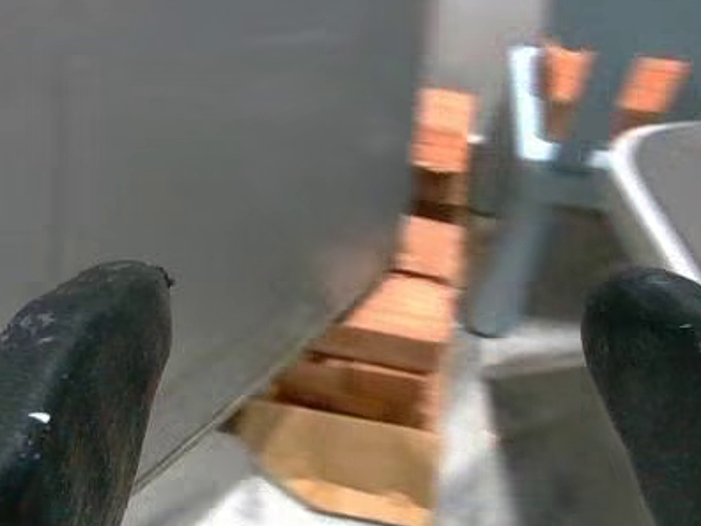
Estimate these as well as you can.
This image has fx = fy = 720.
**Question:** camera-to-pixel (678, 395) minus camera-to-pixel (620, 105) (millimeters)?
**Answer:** -641 mm

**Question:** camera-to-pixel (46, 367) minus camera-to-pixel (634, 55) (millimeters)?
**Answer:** -607 mm

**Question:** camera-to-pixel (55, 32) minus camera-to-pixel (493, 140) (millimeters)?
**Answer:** -688 mm

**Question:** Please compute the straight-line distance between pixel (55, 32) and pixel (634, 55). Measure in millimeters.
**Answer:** 540 mm

